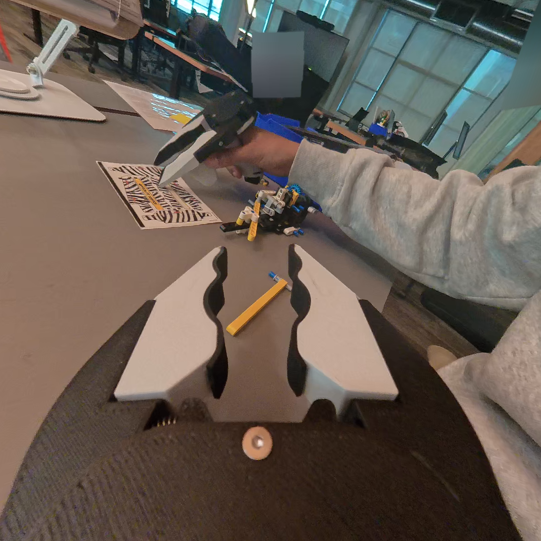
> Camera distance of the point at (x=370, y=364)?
about 2.8 inches
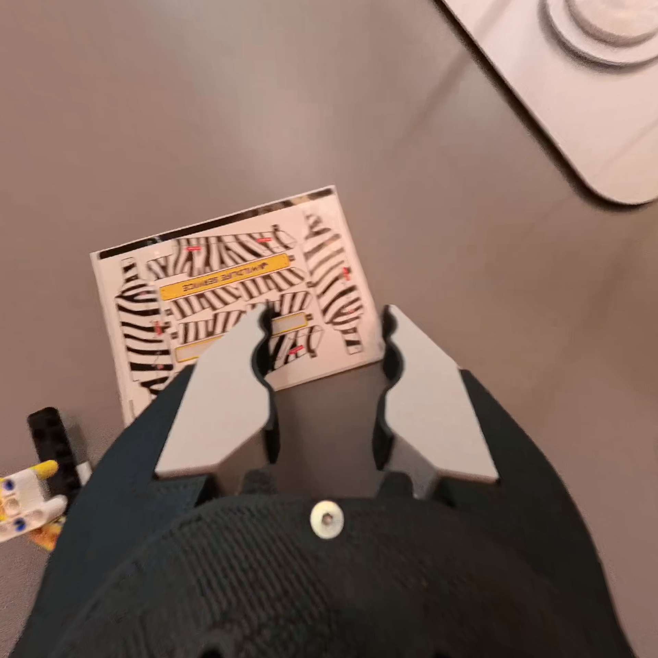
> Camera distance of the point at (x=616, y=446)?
about 5.8 inches
